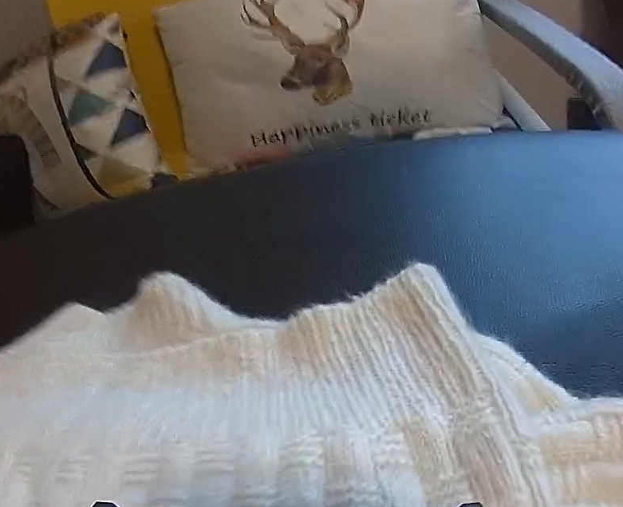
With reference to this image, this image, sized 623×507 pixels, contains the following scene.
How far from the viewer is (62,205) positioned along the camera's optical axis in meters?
0.838

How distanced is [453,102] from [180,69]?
0.427 m

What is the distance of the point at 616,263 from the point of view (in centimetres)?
23.7

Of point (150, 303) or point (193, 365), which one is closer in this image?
point (193, 365)

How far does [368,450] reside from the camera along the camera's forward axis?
158mm

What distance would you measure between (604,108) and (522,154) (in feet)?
0.665

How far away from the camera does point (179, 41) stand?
29.02 inches

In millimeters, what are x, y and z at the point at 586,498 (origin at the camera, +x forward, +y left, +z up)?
(131, -94, -75)

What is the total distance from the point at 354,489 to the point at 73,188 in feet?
2.722

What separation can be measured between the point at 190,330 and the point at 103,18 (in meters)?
0.741

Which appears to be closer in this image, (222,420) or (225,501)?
(225,501)

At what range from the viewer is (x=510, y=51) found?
3.508 ft

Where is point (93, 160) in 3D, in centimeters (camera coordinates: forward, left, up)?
(79.0, 36.8, 17.8)

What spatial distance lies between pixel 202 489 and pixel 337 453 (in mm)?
50

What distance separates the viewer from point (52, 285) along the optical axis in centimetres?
34.6

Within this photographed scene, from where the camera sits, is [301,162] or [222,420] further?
[301,162]

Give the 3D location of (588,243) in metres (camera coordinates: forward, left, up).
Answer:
(0.253, -0.157, 0.014)

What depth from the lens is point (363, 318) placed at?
21.3cm

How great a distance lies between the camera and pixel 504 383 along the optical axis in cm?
16.8

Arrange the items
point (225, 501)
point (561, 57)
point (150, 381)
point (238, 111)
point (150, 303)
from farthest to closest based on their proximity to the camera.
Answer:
point (238, 111) > point (561, 57) > point (150, 303) > point (150, 381) > point (225, 501)

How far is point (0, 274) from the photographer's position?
1.298 feet

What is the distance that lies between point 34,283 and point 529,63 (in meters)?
1.160

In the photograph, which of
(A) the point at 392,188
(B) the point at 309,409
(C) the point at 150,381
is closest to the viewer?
(B) the point at 309,409
